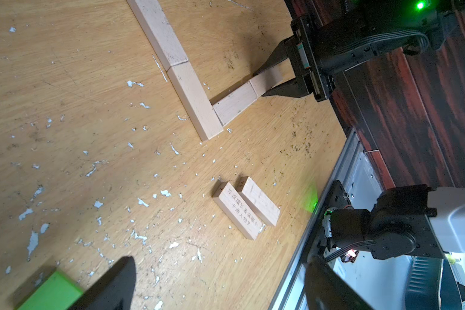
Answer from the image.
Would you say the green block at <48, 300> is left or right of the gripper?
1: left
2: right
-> 1: left
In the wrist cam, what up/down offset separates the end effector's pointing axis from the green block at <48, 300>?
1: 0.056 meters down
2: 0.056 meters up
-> 1: 0.056 meters down
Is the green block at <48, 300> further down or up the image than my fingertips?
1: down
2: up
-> 1: down
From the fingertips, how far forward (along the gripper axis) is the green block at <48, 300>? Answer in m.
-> 0.016 meters
